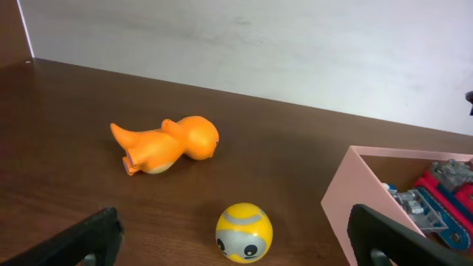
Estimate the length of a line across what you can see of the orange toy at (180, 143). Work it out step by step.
Physical size ≈ 13.0 cm
Edge pixels: (124, 149), (218, 140)
Size in pixels = √((218 − 124)² + (149 − 140)²) = 94 px
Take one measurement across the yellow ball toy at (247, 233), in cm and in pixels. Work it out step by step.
Physical size ≈ 5.7 cm
Edge pixels: (216, 233), (272, 233)
Size in pixels = 272 − 216 = 56 px
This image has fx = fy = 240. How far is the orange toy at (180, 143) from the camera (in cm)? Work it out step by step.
Distance from the camera = focal length × physical size ÷ size in pixels = 240 × 13.0 ÷ 94 = 33.2 cm
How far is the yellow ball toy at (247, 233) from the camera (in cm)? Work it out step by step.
Distance from the camera = focal length × physical size ÷ size in pixels = 240 × 5.7 ÷ 56 = 24.4 cm
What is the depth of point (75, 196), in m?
0.285
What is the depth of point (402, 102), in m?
0.607
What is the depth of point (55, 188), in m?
0.291
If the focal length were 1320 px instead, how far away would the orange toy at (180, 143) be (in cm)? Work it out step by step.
Distance from the camera = focal length × physical size ÷ size in pixels = 1320 × 13.0 ÷ 94 = 182.6 cm
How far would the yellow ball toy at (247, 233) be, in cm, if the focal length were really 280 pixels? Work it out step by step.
Distance from the camera = focal length × physical size ÷ size in pixels = 280 × 5.7 ÷ 56 = 28.5 cm
